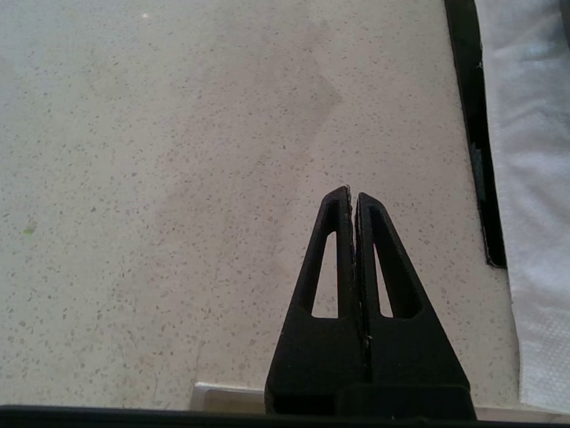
**Question:** Where along the depth axis is the spot at pixel column 561, row 143, counting from the camera in mm? Just the number.
**Answer:** 336

**Question:** So how far away from us is the spot at pixel column 382, row 87 in this picture in mm? Just the number.
**Answer:** 403

**Question:** distance from camera to the spot at pixel column 355, row 104 in mm? Just the number.
**Answer:** 391

**Question:** Camera distance of the spot at pixel column 453, row 96 in mm? Just the number.
**Answer:** 395

**Question:** What's the as-the-crow-flies distance from the spot at pixel column 464, row 170 to the spot at pixel column 453, row 96 in mm? Just the number.
**Answer:** 99

